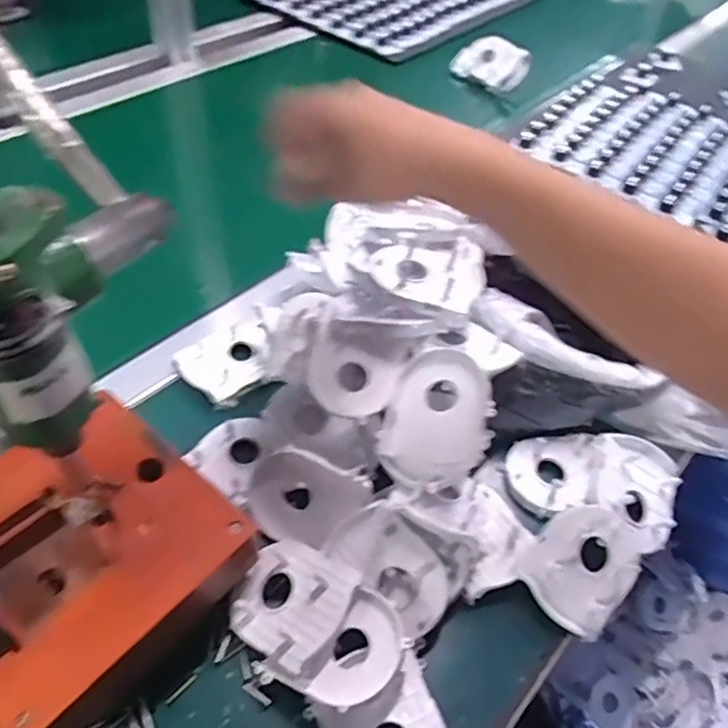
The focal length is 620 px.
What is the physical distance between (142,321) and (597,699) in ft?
3.094

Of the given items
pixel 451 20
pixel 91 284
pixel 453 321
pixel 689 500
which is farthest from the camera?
pixel 451 20

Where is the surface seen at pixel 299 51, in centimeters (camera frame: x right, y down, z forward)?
(-10.3, -49.9, 98.9)

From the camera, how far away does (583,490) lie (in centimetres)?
46.2

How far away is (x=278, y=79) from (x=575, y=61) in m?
0.728

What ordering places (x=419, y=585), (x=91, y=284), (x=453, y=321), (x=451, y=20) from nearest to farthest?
(x=91, y=284), (x=419, y=585), (x=453, y=321), (x=451, y=20)

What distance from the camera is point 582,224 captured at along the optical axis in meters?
0.309

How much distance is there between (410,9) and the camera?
1021 millimetres

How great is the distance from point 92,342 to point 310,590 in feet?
2.964

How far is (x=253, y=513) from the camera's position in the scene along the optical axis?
0.431m

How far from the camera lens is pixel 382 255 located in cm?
47.1

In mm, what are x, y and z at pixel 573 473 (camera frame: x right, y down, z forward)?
(159, 84, 472)

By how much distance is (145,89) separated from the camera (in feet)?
2.947

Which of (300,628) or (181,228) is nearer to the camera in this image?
(300,628)

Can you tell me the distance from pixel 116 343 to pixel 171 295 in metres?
0.135

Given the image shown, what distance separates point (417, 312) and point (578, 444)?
0.552 ft

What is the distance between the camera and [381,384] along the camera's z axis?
1.447 ft

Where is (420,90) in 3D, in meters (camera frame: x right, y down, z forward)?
(0.087, -0.418, 0.947)

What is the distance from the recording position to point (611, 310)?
33.4 cm

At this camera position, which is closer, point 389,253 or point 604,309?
point 604,309

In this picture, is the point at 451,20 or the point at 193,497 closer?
the point at 193,497

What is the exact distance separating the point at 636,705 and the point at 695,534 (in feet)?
0.723

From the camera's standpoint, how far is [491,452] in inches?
19.41
